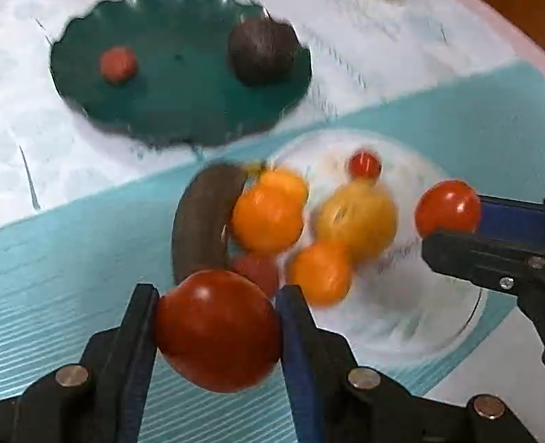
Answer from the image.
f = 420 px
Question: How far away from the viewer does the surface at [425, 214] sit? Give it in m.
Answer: Its depth is about 0.16m.

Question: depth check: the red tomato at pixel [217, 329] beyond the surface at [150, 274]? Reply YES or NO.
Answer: NO

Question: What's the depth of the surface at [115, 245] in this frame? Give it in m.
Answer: It's 0.26m away.

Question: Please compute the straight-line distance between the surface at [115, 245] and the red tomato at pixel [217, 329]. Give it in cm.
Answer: Approximately 18cm.

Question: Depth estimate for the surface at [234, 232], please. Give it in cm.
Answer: I'd estimate 26cm.

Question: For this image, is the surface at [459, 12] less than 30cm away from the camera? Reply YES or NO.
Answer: NO

